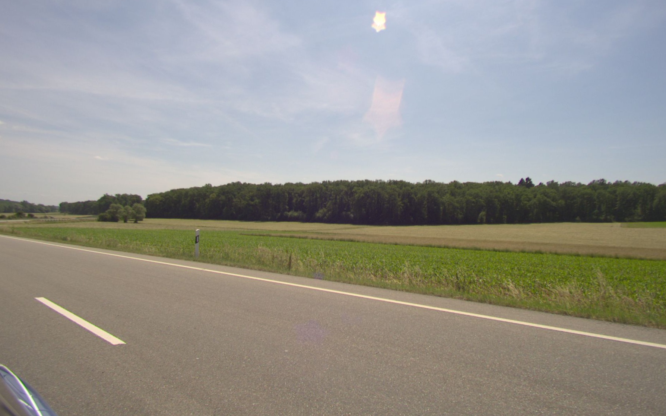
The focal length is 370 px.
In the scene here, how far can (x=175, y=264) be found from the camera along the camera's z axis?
11488mm

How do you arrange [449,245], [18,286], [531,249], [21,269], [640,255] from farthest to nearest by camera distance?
[449,245]
[531,249]
[640,255]
[21,269]
[18,286]

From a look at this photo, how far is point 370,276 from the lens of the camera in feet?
58.0

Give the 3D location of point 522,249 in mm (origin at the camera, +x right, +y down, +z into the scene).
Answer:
(27185, 5689, 54079)

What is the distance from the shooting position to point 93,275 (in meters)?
9.46

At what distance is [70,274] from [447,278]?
12.9m

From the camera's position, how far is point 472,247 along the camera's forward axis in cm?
5831

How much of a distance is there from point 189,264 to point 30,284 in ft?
13.0

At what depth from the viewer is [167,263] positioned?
1210 cm

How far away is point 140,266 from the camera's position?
1117 centimetres

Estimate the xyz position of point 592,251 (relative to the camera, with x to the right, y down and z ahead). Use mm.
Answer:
(33563, 5390, 49042)

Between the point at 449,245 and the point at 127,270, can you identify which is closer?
the point at 127,270

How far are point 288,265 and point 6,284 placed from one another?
23.0 feet

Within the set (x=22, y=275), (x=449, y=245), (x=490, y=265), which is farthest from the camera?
(x=449, y=245)

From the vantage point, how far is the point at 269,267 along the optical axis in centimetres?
1223

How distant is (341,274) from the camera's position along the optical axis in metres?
18.4

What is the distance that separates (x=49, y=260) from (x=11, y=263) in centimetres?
110

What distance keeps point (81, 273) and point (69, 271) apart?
2.68 feet

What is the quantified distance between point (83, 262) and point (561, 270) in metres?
24.8

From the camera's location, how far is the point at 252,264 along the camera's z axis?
13.0m

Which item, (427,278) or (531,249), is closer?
(427,278)

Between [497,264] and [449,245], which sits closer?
[497,264]

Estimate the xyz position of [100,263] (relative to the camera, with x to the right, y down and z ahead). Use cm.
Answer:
(-766, 177, 1206)
